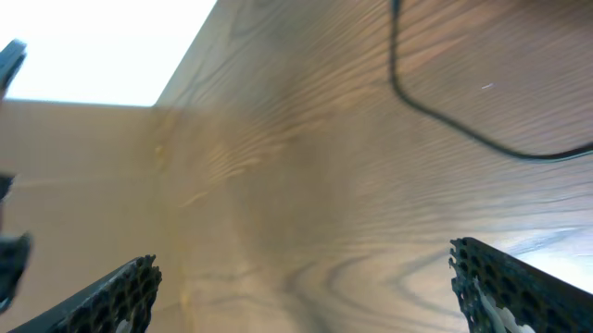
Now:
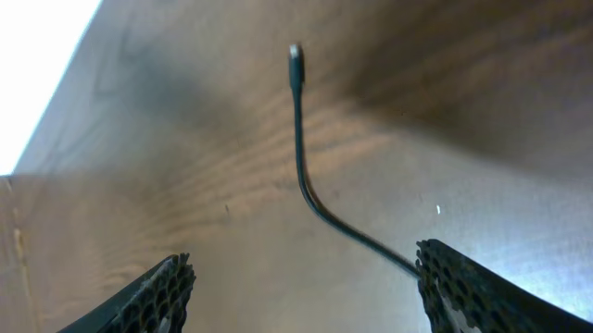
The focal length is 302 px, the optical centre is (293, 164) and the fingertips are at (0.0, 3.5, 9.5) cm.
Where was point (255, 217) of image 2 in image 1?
[354, 109]
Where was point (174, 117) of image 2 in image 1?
[297, 44]
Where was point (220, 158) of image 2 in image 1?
[330, 70]
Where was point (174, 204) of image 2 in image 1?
[291, 108]
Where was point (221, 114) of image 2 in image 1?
[335, 37]
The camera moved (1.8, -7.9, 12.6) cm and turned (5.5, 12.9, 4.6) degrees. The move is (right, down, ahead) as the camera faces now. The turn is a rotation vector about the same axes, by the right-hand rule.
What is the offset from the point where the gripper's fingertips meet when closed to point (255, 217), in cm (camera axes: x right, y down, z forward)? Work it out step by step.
Match in image 1: (354, 109)
Lens distortion: small
Corrected for the turn = (354, 109) rotated by (-5.5, -12.9, -4.6) degrees = (282, 137)
Parallax in y = 137 − 217 = -80 px
Pixels from centre = 137 − 164 = -27 px
Depth = (focal length × move down − pixels from centre × move ahead) / parallax = (302 × (-7.9) − (-27) × 12.6) / (-80) = (-2385.8 − (-340.2)) / (-80) = -2045.6 / (-80) = 25.6 cm
Right of the camera = (x − centre x) × depth / focal length = (255 − 293) × 25.6 / 302 = -3.2 cm
Down from the camera = (y − centre y) × depth / focal length = (217 − 164) × 25.6 / 302 = 4.5 cm
From the fingertips = (right, down, depth) − fingertips = (-3.2, 4.5, 25.6) − (0.0, 3.5, 9.5) = (-3.2, 1.0, 16.1) cm
Between the fingers? no
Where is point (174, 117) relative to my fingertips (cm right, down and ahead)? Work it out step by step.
Match in image 1: (297, 44)
Lens distortion: small
Corrected for the turn = (297, 44) rotated by (-5.5, -12.9, -4.6) degrees = (221, 77)
Parallax in x = 221 − 174 = 47 px
Pixels from centre = 221 − 293 = -72 px
Depth = (focal length × move right − pixels from centre × move ahead) / parallax = (302 × 1.8 − (-72) × 12.6) / 47 = (543.6 − (-907.2)) / 47 = 1450.8 / 47 = 30.9 cm
Right of the camera = (x − centre x) × depth / focal length = (174 − 293) × 30.9 / 302 = -12.2 cm
Down from the camera = (y − centre y) × depth / focal length = (117 − 164) × 30.9 / 302 = -4.8 cm
From the fingertips = (right, down, depth) − fingertips = (-12.2, -4.8, 30.9) − (0.0, 3.5, 9.5) = (-12.2, -8.3, 21.4) cm
Between the fingers? no
